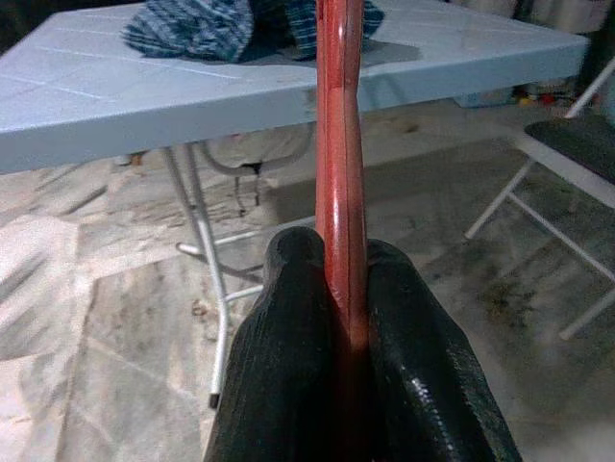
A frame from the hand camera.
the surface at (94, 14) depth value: 846 mm
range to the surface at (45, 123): 358 mm
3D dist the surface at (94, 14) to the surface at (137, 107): 660 mm
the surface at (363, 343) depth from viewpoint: 69 mm
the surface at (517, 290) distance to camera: 1108 mm
